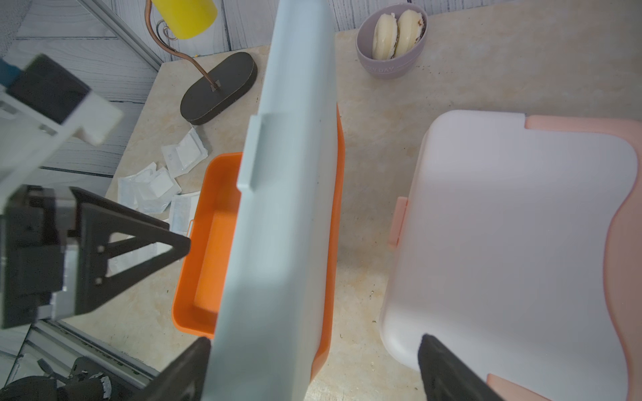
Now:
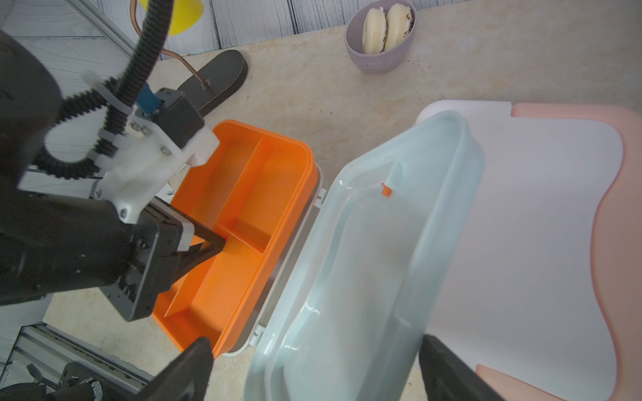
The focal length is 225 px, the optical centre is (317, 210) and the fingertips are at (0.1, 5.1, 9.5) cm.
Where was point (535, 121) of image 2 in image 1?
[549, 134]
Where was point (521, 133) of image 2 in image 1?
[534, 145]
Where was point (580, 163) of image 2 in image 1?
[594, 176]
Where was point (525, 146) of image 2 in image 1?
[539, 159]
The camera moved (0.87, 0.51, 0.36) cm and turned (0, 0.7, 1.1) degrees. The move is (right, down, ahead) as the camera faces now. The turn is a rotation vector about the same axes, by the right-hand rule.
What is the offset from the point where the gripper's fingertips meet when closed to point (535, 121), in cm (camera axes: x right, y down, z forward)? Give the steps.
Same point in image 1: (549, 134)
Lens distortion: small, but non-square pixels can throw off triangulation
Depth by eye: about 16.7 cm
Right of the camera: about 16.2 cm
Down from the camera: about -6.2 cm
Offset = (right, down, depth) - fingertips = (16.2, -6.2, 16.7) - (0.1, 5.1, 9.5) = (16.1, -11.3, 7.2) cm
Between the fingers? no
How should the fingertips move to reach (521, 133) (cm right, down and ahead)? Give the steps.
Same point in image 1: (534, 145)
Lens distortion: small
With the camera's turn undone = (534, 145) rotated by (0, -0.7, -1.1) degrees = (527, 142)
Shift in y = 142 - 133 = 9 px, too small to triangulate
Depth by eye: about 16.8 cm
Right of the camera: about 15.3 cm
Down from the camera: about -5.4 cm
Offset = (right, down, depth) - fingertips = (15.3, -5.4, 16.8) - (0.1, 5.1, 9.5) = (15.2, -10.5, 7.3) cm
Between the fingers? no
